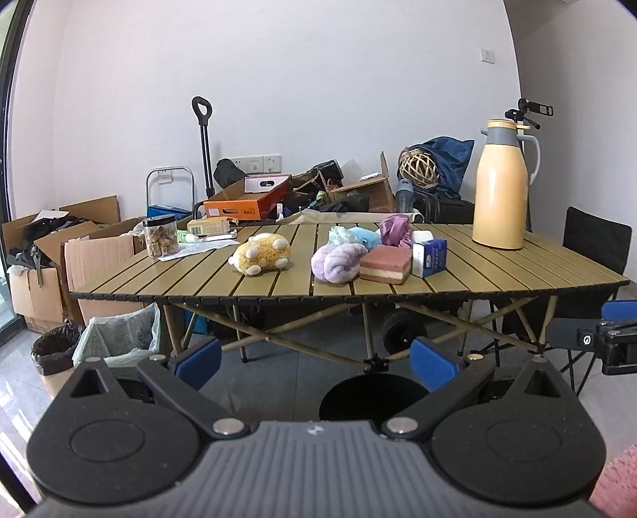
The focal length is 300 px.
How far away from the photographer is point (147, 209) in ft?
4.37

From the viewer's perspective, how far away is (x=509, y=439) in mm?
47

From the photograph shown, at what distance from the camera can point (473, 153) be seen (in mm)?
1361

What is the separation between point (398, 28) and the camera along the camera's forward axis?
1.16 metres

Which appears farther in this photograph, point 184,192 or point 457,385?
point 184,192

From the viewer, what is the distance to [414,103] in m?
1.30

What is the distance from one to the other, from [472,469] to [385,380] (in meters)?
0.56

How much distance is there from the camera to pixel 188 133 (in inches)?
52.81

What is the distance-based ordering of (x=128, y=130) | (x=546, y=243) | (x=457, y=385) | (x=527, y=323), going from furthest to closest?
1. (x=128, y=130)
2. (x=546, y=243)
3. (x=527, y=323)
4. (x=457, y=385)

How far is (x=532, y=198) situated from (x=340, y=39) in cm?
205.7

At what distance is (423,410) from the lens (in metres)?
0.07

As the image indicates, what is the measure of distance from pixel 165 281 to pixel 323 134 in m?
1.14

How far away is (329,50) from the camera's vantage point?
4.003 ft

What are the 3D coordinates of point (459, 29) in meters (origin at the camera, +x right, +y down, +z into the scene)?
(0.803, -1.336, 1.137)

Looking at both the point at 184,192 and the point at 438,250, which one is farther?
the point at 184,192

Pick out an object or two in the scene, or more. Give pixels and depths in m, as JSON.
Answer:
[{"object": "table", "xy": [477, 275], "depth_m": 0.466}]

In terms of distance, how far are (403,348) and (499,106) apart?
1.42 m

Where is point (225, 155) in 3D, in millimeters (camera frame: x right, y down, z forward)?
(-466, -557, 1383)
